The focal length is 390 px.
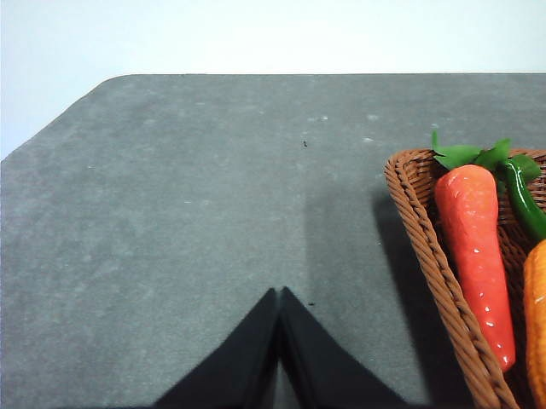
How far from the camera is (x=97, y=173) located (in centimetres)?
42.3

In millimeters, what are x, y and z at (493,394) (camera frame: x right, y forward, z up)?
(83, 155, -76)

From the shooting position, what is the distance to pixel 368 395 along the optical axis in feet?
0.23

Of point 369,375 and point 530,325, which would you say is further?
point 530,325

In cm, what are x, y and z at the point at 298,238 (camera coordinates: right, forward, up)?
(1.2, 33.2, -2.9)

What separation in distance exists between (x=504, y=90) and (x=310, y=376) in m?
0.69

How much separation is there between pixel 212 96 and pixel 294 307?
0.57 meters

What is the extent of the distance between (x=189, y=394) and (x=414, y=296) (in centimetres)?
23.5

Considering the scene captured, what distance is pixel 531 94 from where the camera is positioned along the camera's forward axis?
0.61 meters

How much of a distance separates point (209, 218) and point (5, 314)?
164mm

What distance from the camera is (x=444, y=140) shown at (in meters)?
0.48

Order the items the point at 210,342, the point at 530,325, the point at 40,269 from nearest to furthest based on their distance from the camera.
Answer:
1. the point at 530,325
2. the point at 210,342
3. the point at 40,269

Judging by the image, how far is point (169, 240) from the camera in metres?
0.33

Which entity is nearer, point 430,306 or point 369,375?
point 369,375

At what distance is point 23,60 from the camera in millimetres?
704

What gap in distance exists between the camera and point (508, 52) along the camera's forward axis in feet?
2.28

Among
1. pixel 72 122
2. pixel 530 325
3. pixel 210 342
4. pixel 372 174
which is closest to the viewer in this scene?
pixel 530 325

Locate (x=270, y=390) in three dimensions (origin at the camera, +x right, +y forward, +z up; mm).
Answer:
(-4, 101, -49)

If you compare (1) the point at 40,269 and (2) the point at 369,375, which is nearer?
(2) the point at 369,375

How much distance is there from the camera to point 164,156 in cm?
45.5

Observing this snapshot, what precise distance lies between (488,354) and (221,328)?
0.516 ft

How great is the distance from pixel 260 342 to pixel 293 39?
2.206 ft

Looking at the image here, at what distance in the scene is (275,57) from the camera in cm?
69.8
